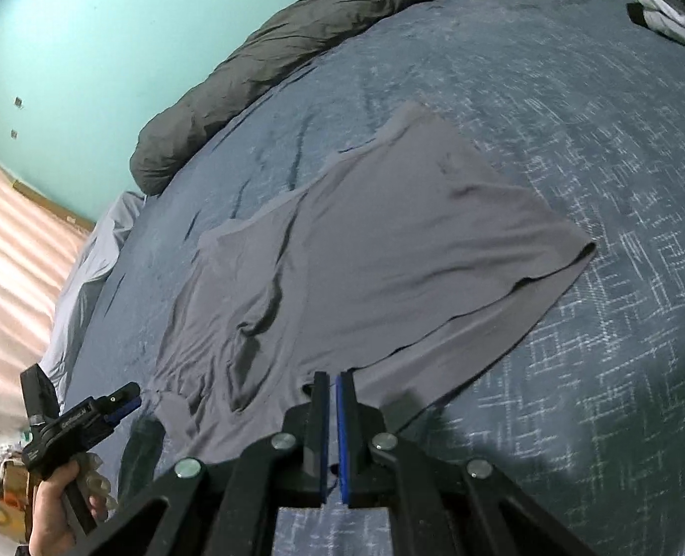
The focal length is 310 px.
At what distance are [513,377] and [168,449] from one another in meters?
0.305

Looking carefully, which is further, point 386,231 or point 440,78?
point 440,78

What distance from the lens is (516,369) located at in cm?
11.5

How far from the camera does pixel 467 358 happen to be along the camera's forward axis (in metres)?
0.130

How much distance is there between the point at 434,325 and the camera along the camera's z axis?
15.1 centimetres

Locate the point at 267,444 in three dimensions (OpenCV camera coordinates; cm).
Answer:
(-2.0, 4.5, 7.2)

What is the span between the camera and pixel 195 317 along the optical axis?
31.3 centimetres

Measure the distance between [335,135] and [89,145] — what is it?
1.692 metres

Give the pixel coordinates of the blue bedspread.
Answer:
(630, 112)

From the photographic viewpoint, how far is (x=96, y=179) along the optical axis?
52.27 inches

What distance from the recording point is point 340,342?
0.598 ft

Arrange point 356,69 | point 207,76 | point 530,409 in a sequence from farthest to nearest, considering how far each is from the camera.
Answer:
point 207,76, point 356,69, point 530,409

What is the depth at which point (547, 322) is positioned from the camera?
116mm

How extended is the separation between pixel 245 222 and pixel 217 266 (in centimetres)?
6.2

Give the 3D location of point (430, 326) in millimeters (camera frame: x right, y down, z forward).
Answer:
(45, 25, 151)

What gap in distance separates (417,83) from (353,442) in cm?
37.4

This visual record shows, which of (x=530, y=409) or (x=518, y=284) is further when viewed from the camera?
(x=518, y=284)

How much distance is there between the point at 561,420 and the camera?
0.089 m
